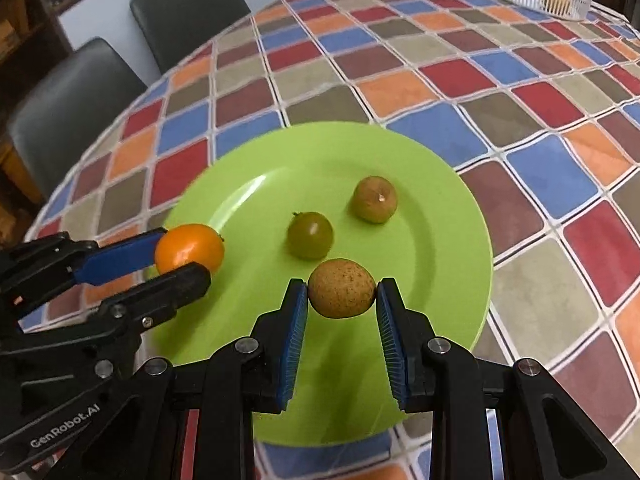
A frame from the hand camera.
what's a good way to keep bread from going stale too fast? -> freeze it in a sealed bag
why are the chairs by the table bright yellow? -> they aren't yellow, the chairs are dark grey.
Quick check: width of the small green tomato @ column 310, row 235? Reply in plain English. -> Just about 28mm.
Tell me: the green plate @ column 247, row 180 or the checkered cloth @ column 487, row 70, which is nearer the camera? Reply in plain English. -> It's the green plate.
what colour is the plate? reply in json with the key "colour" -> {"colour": "green"}
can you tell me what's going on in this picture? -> two black grippers hold small round fruits over a plate with two more on it, on a table with a colourful checkered cloth.
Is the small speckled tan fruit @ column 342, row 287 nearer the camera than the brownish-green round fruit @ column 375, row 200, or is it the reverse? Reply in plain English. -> It looks like the small speckled tan fruit is nearer.
